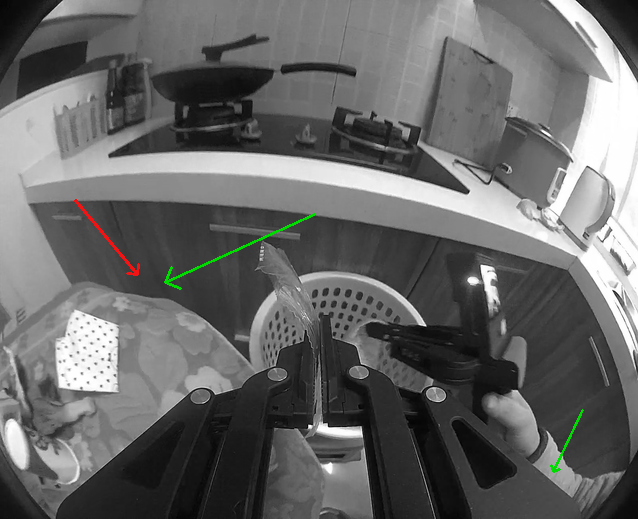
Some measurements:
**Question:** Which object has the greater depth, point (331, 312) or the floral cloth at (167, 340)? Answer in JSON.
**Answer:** {"result": "point (331, 312)"}

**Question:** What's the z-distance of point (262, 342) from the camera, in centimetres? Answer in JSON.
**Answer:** {"result_cm": 32.2}

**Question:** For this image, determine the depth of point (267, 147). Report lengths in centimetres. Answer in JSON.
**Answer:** {"result_cm": 35.9}

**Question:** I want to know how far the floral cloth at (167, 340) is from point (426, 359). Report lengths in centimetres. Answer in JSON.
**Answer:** {"result_cm": 25.1}

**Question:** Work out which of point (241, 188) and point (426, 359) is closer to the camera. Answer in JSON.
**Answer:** {"result": "point (426, 359)"}

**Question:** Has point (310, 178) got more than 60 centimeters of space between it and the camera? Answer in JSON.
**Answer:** {"result": false}

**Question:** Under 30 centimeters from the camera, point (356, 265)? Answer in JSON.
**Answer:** {"result": false}

